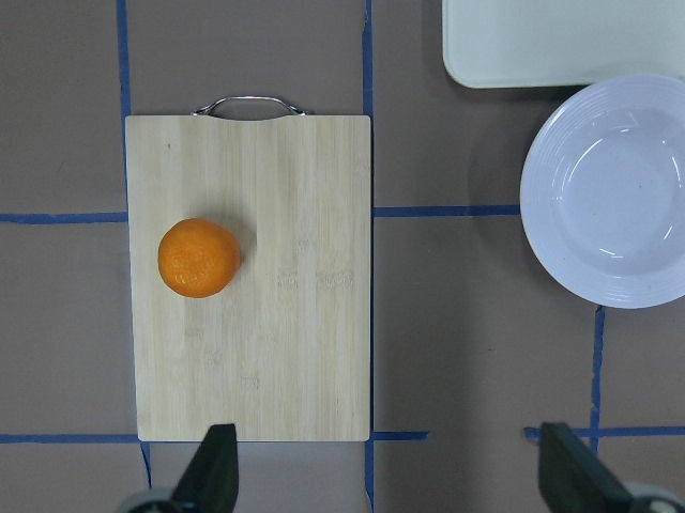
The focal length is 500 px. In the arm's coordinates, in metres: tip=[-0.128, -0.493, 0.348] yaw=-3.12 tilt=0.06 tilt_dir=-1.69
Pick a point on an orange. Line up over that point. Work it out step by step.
Orange: pixel (198, 255)
Spot straight below the gripper: (358, 295)
Error right in the picture ~ -0.140 m
Error up in the picture ~ 0.048 m
Picture right, in the arm's axes = (cos(yaw), sin(yaw)) = (cos(-3.12), sin(-3.12)) = (-1.000, -0.022)
Picture up, in the arm's axes = (-sin(yaw), cos(yaw)) = (0.022, -1.000)
Move = error right * picture right + error up * picture up = -0.140 * (-1.000, -0.022) + 0.048 * (0.022, -1.000) = (0.141, -0.045) m
Target = tip + move = (-0.128, -0.493) + (0.141, -0.045) = (0.013, -0.538) m
Distance to move = sqrt(0.141**2 + (-0.045)**2) = 0.148 m
Lined up before the move (within 0.02 m)? 0.148 >= 0.02, so no
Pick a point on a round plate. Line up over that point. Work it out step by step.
Round plate: pixel (603, 191)
Spot straight below the gripper: (358, 295)
Error right in the picture ~ 0.249 m
Error up in the picture ~ 0.100 m
Picture right, in the arm's axes = (cos(yaw), sin(yaw)) = (cos(-3.12), sin(-3.12)) = (-1.000, -0.022)
Picture up, in the arm's axes = (-sin(yaw), cos(yaw)) = (0.022, -1.000)
Move = error right * picture right + error up * picture up = 0.249 * (-1.000, -0.022) + 0.100 * (0.022, -1.000) = (-0.247, -0.105) m
Target = tip + move = (-0.128, -0.493) + (-0.247, -0.105) = (-0.375, -0.598) m
Distance to move = sqrt((-0.247)**2 + (-0.105)**2) = 0.268 m
Lined up before the move (within 0.02 m)? 0.268 >= 0.02, so no
